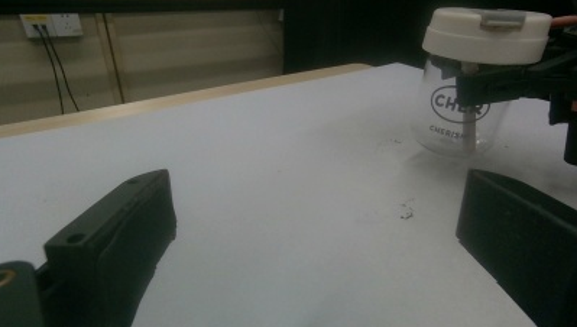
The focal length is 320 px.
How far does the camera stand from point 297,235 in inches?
8.67

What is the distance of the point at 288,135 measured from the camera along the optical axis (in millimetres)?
351

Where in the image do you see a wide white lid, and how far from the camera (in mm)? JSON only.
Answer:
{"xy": [488, 36], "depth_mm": 218}

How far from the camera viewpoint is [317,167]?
29.8 cm

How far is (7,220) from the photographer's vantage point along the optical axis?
0.706 feet

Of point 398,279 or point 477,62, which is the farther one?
point 477,62

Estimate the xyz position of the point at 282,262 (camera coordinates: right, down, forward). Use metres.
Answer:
(-0.004, 0.063, 0.199)

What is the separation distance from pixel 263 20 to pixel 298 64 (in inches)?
13.98

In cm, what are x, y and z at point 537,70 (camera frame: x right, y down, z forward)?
(16.9, -6.3, 21.4)

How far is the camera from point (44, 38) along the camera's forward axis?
1094mm

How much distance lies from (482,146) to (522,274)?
0.227m

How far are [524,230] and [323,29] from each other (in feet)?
4.445

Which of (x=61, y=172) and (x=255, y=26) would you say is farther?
(x=255, y=26)

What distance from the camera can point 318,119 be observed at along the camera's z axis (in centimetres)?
39.2

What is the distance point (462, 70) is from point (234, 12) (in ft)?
5.005

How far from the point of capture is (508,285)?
0.241ft

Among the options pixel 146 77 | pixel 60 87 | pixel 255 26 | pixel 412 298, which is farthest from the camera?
pixel 255 26

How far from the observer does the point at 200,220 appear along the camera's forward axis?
0.227 m
